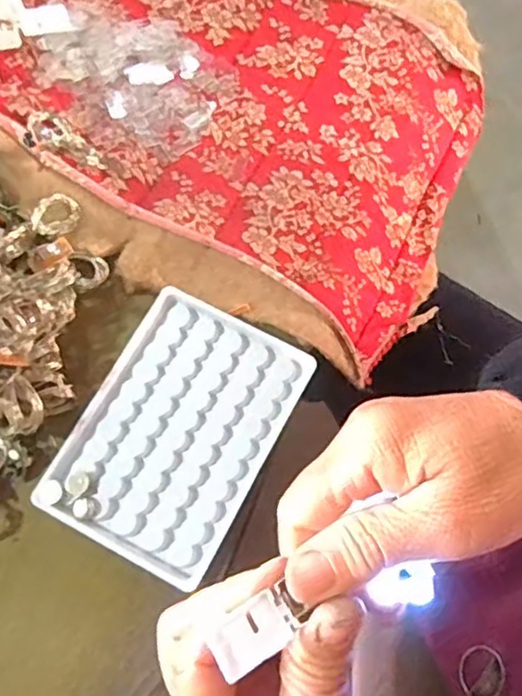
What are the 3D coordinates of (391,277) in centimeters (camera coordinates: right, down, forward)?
(7.8, -4.2, 37.8)

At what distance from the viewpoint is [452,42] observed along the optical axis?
1.309 ft

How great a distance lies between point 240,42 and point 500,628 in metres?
0.387

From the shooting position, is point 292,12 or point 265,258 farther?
point 292,12

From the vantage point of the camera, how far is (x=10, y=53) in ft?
1.358

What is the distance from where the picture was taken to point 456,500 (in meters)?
0.218

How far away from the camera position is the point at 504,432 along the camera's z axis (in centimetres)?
22.3

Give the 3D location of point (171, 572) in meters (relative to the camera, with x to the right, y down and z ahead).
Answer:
(-0.042, 0.108, 0.319)

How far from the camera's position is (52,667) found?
1.027 feet

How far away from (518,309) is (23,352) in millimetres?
939

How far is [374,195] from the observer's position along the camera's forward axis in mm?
371

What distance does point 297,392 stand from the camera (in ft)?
1.121

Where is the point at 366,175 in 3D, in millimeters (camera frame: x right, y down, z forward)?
(62, -100, 373)

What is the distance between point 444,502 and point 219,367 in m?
0.161

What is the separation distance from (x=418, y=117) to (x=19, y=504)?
31.1cm

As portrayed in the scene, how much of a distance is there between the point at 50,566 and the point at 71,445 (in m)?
0.058

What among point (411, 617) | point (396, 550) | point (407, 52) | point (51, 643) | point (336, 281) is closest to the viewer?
point (396, 550)

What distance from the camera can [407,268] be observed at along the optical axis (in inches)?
15.08

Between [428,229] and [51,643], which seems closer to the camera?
[51,643]

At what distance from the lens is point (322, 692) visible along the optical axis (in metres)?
0.229

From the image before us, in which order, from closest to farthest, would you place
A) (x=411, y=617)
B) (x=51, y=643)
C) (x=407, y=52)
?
(x=51, y=643)
(x=407, y=52)
(x=411, y=617)

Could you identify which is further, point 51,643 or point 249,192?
point 249,192

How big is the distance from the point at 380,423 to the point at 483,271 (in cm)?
96.0
